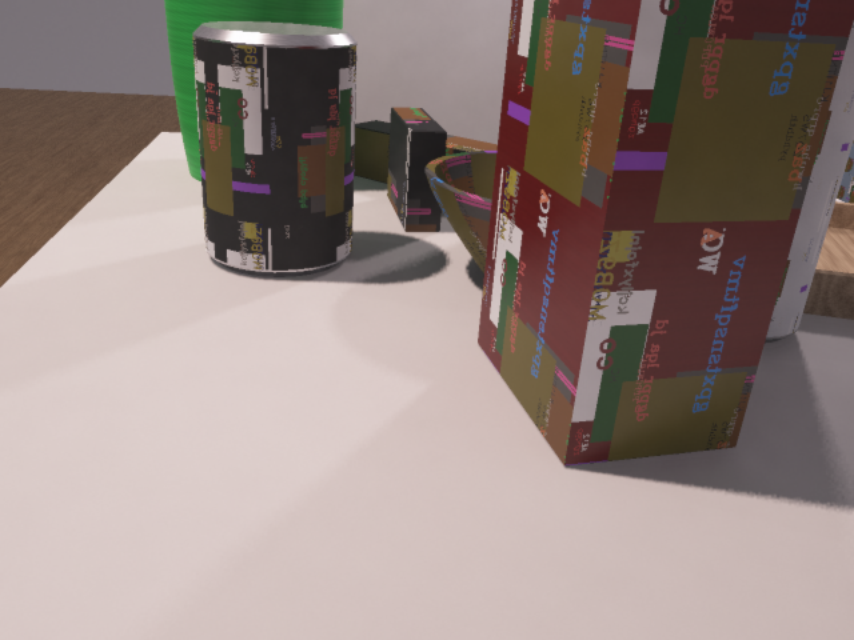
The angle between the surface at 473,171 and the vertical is 28°.
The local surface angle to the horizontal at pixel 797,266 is 90°.
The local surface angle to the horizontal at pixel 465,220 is 58°.
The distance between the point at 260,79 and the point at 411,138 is 11.3 centimetres.
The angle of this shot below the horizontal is 25°.
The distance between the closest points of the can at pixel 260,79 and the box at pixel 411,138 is 4.2 centimetres.
